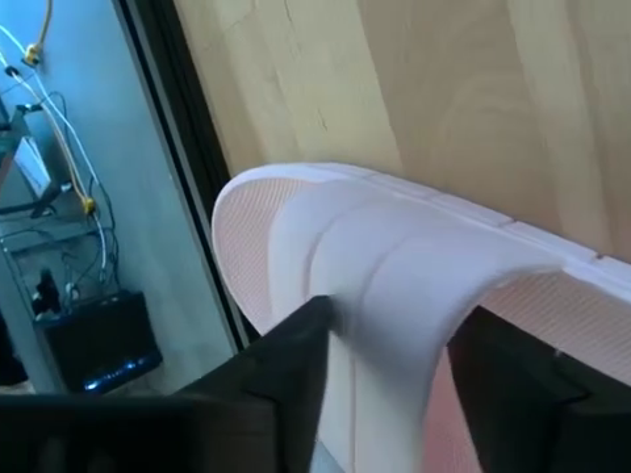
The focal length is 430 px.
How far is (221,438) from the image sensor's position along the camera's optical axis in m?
0.035

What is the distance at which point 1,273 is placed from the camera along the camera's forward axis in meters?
2.327

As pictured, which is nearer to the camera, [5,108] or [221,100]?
[221,100]

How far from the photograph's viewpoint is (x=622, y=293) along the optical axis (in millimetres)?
95

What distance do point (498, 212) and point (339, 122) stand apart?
0.068 m

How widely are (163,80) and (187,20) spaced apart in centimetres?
3.0

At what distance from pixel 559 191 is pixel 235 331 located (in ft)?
0.549

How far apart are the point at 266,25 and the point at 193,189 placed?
0.084 meters

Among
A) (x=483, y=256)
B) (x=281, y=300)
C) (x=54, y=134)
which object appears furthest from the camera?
(x=54, y=134)

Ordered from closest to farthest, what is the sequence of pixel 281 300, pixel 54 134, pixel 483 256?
pixel 483 256, pixel 281 300, pixel 54 134

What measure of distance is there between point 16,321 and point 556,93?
8.769 feet

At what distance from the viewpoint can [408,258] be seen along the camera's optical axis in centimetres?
9.6

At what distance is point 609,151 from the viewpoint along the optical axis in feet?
0.335

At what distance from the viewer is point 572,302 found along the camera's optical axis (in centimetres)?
10.2

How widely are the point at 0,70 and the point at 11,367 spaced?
168.1cm

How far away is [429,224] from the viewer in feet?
0.353

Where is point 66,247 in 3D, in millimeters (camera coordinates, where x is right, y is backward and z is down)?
(-1489, -2674, 68)

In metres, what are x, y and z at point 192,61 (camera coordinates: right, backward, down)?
(-0.059, -0.212, -0.085)

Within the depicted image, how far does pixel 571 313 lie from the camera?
0.103 metres

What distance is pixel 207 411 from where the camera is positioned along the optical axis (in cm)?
3.6

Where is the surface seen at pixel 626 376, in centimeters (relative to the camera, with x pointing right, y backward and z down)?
(7.8, -9.9, 3.5)

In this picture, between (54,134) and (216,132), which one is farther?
(54,134)

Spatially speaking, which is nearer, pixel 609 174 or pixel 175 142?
pixel 609 174
